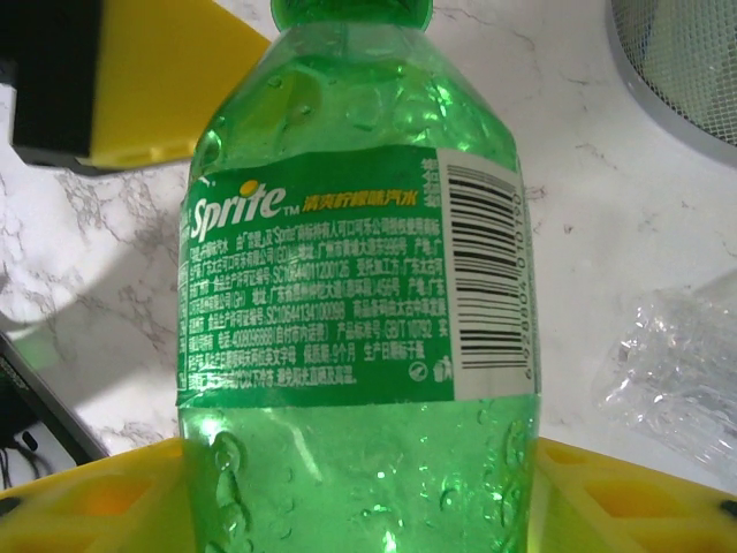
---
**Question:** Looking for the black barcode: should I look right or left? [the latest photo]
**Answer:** right

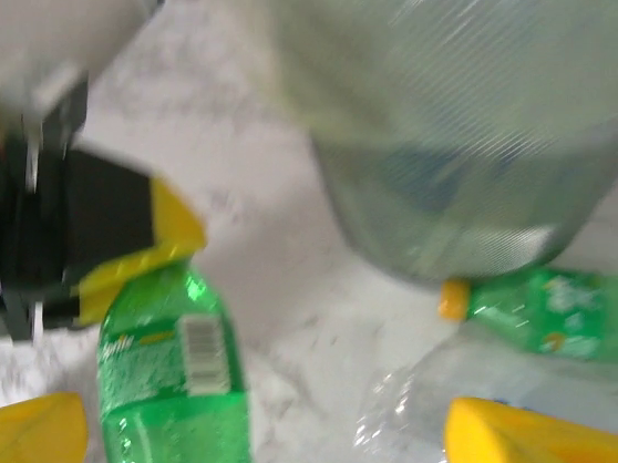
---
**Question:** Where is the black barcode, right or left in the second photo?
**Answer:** left

